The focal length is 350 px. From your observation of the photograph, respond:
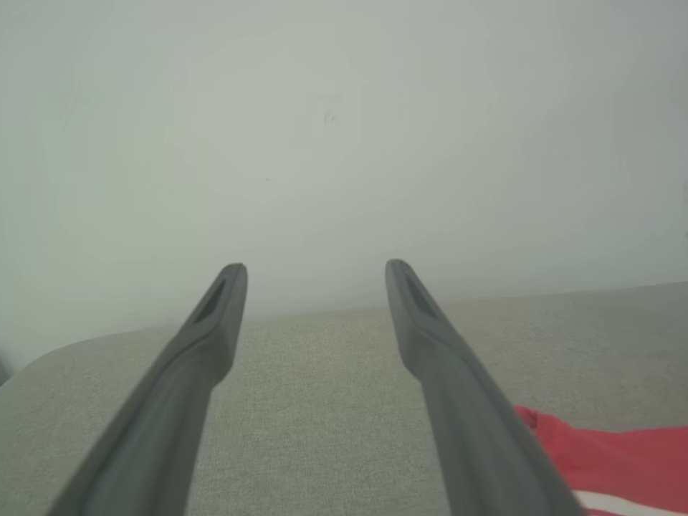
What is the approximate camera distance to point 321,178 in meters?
0.589

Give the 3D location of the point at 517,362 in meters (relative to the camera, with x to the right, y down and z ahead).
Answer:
(0.176, 0.106, 0.361)

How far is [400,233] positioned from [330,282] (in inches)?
6.14

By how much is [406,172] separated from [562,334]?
33.8 centimetres

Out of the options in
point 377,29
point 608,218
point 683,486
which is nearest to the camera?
point 683,486

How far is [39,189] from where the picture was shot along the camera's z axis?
0.540 meters

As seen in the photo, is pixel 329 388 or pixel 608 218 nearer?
pixel 329 388

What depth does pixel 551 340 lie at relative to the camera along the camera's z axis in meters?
0.395

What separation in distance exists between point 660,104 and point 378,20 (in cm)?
53.6

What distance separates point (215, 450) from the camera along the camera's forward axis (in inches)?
10.90

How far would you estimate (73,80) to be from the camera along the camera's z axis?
0.490 meters

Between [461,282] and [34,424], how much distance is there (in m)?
0.654

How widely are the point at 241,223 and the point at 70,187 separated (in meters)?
0.279

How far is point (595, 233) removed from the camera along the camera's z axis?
2.274ft

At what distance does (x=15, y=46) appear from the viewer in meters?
0.463

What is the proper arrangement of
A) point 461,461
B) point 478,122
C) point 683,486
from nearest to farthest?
point 461,461
point 683,486
point 478,122

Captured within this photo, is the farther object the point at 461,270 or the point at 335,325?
the point at 461,270

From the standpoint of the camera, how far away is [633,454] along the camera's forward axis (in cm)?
25.8

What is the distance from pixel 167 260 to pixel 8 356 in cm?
39.7

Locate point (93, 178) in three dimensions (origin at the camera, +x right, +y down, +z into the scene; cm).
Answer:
(-40.5, -13.0, 54.5)

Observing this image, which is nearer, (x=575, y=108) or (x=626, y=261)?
(x=575, y=108)

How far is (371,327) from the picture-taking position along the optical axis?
1.447 feet

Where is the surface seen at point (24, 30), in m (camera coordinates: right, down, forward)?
(-0.462, -0.329, 0.458)
